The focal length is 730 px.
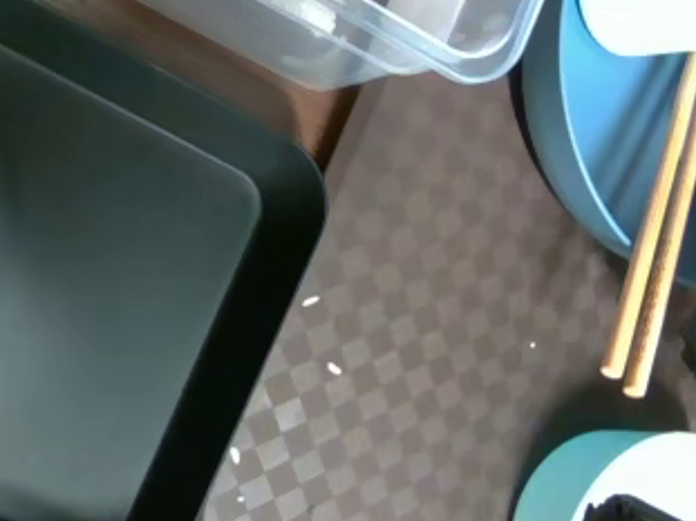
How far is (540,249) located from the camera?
0.36m

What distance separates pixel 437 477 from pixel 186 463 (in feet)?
0.41

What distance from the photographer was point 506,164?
1.155ft

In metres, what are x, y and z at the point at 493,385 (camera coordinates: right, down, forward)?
(0.067, 0.059, 0.353)

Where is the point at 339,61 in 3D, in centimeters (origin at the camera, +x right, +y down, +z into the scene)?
(-0.4, -6.9, 25.7)

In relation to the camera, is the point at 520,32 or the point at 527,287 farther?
the point at 527,287

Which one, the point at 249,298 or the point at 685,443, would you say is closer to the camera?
the point at 249,298

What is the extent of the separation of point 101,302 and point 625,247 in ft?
0.72

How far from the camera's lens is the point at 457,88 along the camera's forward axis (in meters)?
0.34

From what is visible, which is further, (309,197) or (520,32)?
(309,197)

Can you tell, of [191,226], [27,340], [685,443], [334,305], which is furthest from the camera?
[685,443]

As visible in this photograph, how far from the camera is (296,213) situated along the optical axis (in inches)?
10.95

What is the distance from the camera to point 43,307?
0.838 feet

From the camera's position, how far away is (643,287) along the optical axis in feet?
1.01

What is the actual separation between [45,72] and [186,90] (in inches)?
2.16

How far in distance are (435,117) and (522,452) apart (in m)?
0.17

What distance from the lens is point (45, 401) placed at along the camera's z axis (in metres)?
0.26

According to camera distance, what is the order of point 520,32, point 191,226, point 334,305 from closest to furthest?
point 520,32
point 191,226
point 334,305

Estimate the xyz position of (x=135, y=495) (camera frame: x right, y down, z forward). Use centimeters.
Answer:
(-8.3, 9.2, 27.4)

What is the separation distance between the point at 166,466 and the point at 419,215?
0.15 meters

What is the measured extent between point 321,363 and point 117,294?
9.2 centimetres

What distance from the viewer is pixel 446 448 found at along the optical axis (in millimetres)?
342

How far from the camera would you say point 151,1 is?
0.26 m
